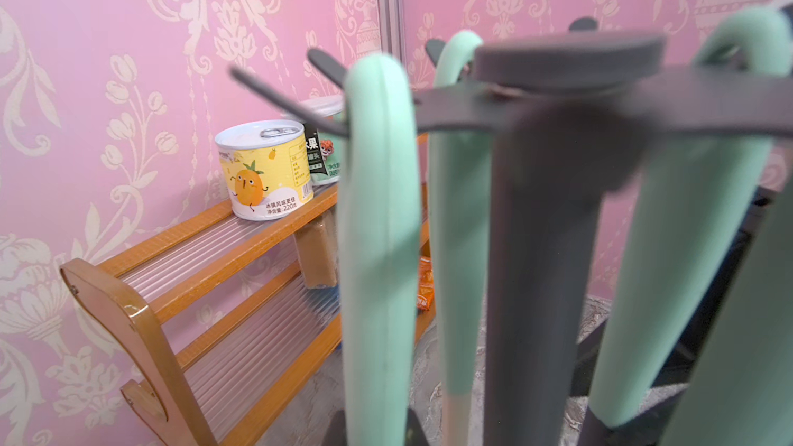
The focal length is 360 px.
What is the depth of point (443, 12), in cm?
61.0
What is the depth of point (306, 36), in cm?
51.9
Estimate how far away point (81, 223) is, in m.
0.339
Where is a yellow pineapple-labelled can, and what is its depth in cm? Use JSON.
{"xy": [264, 159], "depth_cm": 28.3}
